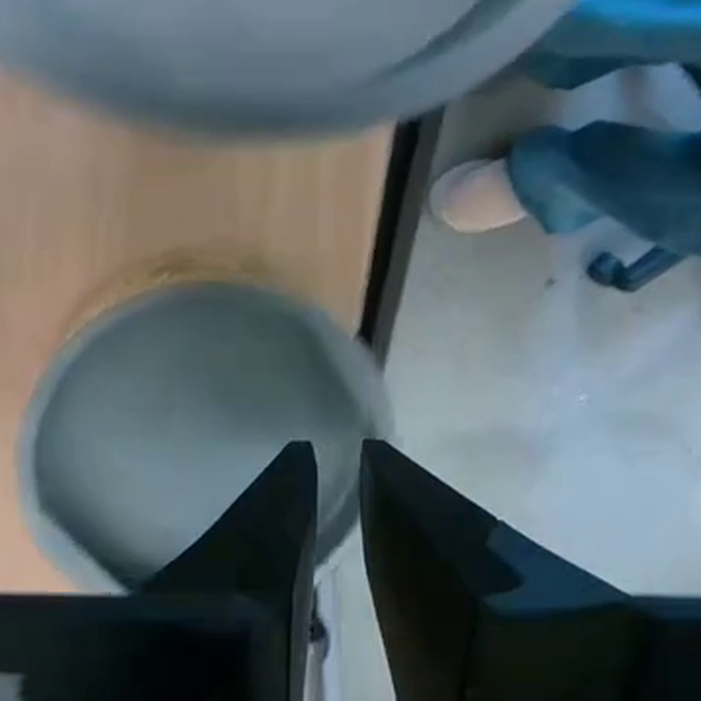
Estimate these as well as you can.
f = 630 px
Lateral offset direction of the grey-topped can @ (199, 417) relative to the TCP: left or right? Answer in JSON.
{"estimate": "left"}
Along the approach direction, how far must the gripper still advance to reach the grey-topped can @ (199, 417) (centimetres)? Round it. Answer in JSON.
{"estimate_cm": 3}
